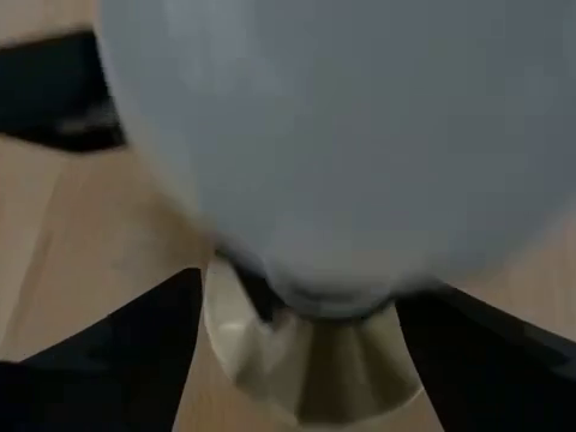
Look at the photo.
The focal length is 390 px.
The difference in camera distance, the spot at 221,405 minus the spot at 400,228, is 0.09 meters.
The spot at 138,360 sits 0.06 meters from the camera.
The estimated distance from the spot at 400,228 to the spot at 425,375 is 0.05 meters.
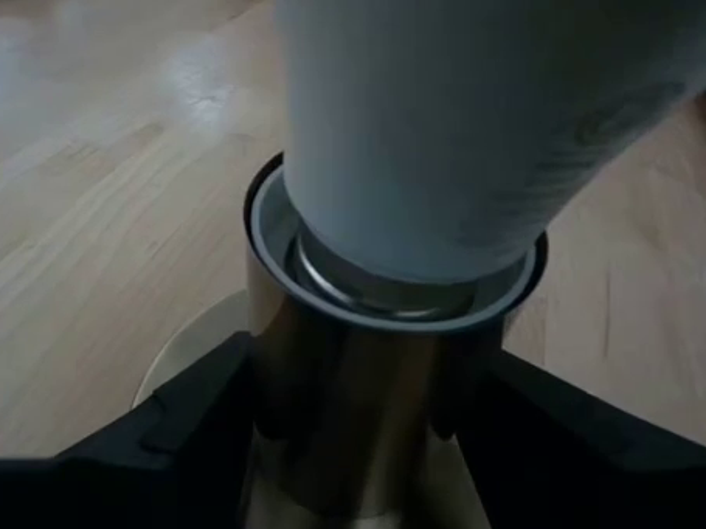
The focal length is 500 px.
The spot at 157,114 sits 0.25 meters from the camera.
The estimated distance from the spot at 180,205 to the spot at 157,114 is 0.08 meters.
